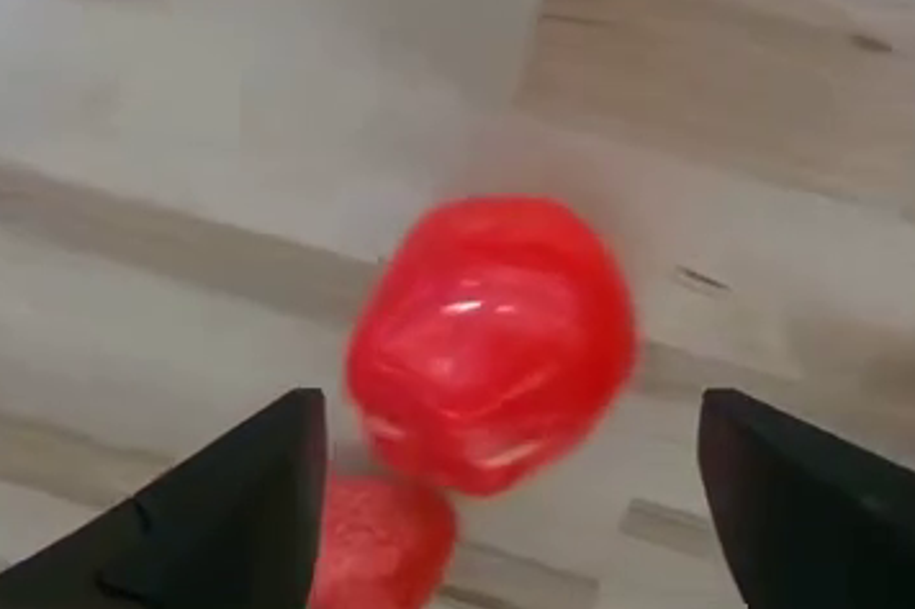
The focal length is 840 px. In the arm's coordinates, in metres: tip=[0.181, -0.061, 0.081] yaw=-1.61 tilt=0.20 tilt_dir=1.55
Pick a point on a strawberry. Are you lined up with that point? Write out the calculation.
Strawberry: pixel (371, 569)
Where the gripper would land: (565, 291)
Offset right in the picture ≈ -0.042 m
Offset up in the picture ≈ -0.075 m
Picture right, in the arm's axes = (cos(yaw), sin(yaw)) = (cos(-1.61), sin(-1.61)) = (-0.039, -0.999)
Picture up, in the arm's axes = (-sin(yaw), cos(yaw)) = (0.999, -0.039)
Move = offset right × picture right + offset up × picture up = -0.042 × (-0.039, -0.999) + (-0.075) × (0.999, -0.039) = (-0.073, 0.045) m
New position = tip + move = (0.181, -0.061) + (-0.073, 0.045) = (0.108, -0.016) m
Length of the move = √((-0.073)² + 0.045²) = 0.086 m
Lined up (within 0.02 m)? 0.086 ≥ 0.02, so no
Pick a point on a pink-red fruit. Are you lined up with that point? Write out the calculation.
Pink-red fruit: pixel (492, 345)
Where the gripper would land: (565, 291)
Offset right in the picture ≈ -0.013 m
Offset up in the picture ≈ -0.009 m
Picture right, in the arm's axes = (cos(yaw), sin(yaw)) = (cos(-1.61), sin(-1.61)) = (-0.039, -0.999)
Picture up, in the arm's axes = (-sin(yaw), cos(yaw)) = (0.999, -0.039)
Move = offset right × picture right + offset up × picture up = -0.013 × (-0.039, -0.999) + (-0.009) × (0.999, -0.039) = (-0.008, 0.013) m
New position = tip + move = (0.181, -0.061) + (-0.008, 0.013) = (0.173, -0.048) m
Length of the move = √((-0.008)² + 0.013²) = 0.015 m
Lined up (within 0.02 m)? 0.015 < 0.02, so yes
